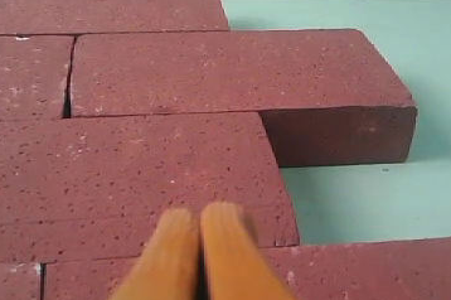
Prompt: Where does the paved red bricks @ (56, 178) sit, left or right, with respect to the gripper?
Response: left

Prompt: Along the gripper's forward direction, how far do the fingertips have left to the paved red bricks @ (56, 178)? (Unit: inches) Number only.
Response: 7.9

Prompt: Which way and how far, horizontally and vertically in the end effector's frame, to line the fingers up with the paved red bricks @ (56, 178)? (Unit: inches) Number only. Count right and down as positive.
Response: [-3.1, 3.7]

